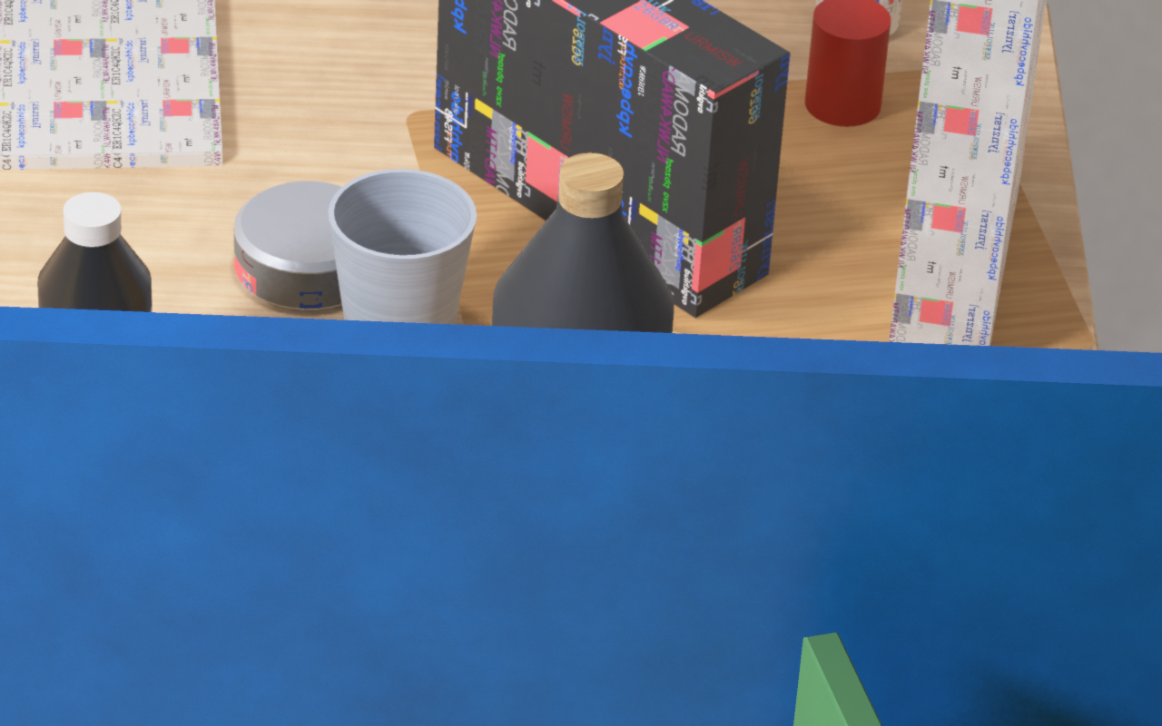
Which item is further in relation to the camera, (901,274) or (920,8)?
(920,8)

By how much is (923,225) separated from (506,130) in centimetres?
27.7

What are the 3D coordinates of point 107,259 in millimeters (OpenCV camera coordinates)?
(-248, -54, 2172)

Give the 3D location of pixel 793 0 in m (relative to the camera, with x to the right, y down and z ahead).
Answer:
(0.135, -0.230, 2.626)

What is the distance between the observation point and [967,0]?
2.190m

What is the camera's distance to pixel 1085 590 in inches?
63.51

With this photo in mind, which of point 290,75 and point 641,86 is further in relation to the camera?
point 290,75

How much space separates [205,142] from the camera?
8.079 feet

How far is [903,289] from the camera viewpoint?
231.7 centimetres

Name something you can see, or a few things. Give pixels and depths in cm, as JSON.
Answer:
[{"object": "can", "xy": [289, 247], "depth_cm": 234.8}, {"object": "cup", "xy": [401, 246], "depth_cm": 233.4}]

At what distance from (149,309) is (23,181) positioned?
10.64 inches

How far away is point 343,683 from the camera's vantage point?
1.647 m

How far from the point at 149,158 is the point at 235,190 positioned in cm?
5.6

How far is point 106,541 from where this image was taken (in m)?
1.599

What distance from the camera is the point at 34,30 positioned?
2.543 m

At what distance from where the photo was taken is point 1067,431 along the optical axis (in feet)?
5.124

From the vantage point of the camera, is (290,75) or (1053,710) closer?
(1053,710)

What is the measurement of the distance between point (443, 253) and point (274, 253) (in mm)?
131
